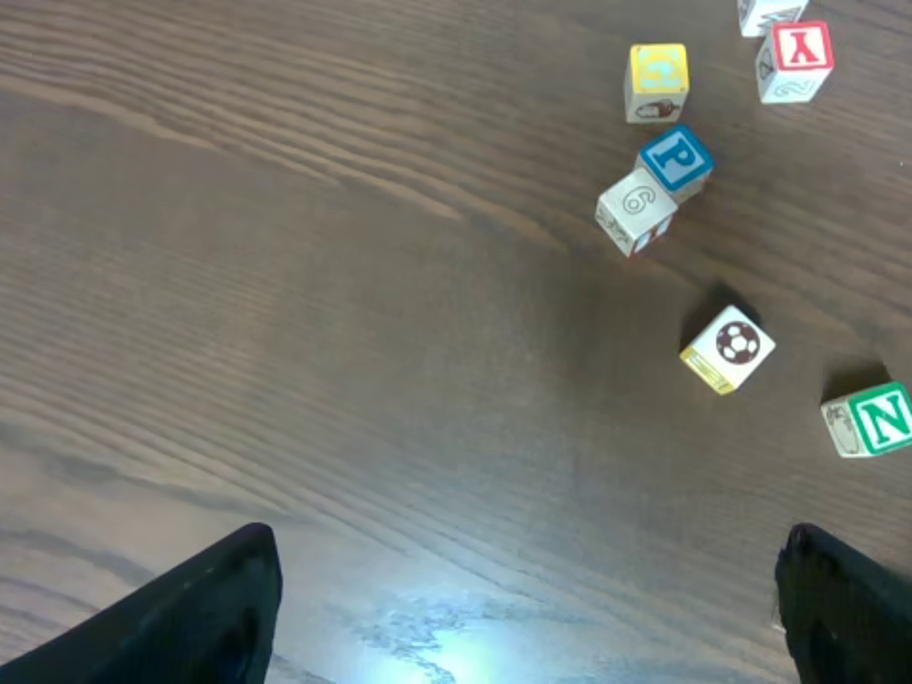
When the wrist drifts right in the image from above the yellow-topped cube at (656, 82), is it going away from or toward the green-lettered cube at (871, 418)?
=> toward
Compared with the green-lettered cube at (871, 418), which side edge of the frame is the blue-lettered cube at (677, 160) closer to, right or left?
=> left
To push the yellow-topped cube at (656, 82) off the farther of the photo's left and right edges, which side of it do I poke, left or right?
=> right
